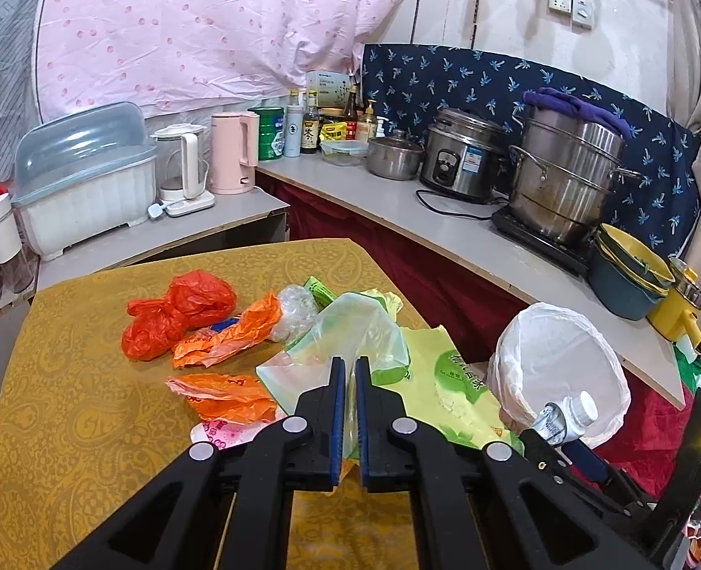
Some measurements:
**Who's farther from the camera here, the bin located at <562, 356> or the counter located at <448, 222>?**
the counter

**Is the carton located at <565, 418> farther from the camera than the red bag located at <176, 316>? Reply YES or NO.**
NO

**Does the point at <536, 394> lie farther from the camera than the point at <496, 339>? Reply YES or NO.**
NO

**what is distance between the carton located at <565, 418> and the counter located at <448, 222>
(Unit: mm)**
585 mm

